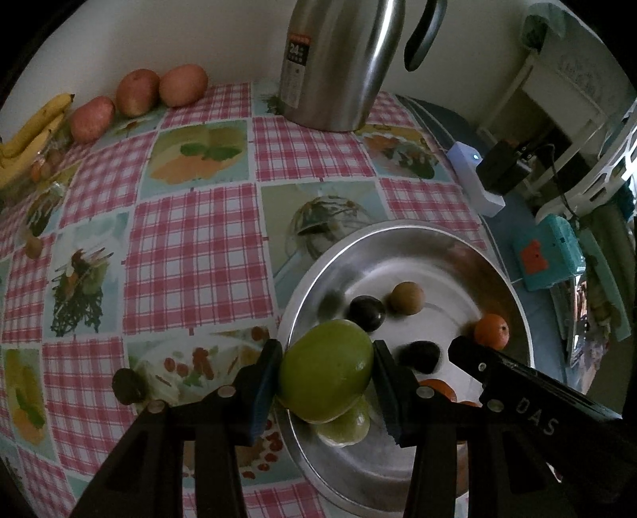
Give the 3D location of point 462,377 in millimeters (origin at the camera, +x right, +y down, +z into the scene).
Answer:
(123, 85, 178)

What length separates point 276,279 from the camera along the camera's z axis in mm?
178

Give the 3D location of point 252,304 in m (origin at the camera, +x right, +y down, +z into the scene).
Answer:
(-0.050, 0.017, 0.168)

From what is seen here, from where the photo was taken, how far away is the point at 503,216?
0.918 feet

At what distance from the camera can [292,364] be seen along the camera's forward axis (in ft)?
0.306

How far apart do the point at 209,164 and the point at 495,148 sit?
325mm

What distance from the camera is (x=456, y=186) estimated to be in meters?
0.269

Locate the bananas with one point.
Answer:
(32, 132)

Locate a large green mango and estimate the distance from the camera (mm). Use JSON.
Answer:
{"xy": [327, 371], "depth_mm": 91}

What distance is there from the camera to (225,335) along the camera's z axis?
156mm

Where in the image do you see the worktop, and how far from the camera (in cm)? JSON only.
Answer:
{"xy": [191, 247], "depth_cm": 17.3}

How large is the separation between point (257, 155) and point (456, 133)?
1.222ft

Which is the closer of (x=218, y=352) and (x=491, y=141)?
(x=218, y=352)

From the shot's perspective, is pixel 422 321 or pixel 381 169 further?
pixel 381 169

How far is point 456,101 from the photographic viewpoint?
1.215 feet

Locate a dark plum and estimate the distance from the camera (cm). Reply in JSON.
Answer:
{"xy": [128, 385], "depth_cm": 11.2}

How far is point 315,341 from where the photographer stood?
9.7cm

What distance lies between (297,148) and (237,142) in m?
0.066

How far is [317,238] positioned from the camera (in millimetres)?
198

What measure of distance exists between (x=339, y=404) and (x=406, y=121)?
1.285 ft

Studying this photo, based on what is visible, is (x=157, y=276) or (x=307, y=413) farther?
(x=157, y=276)
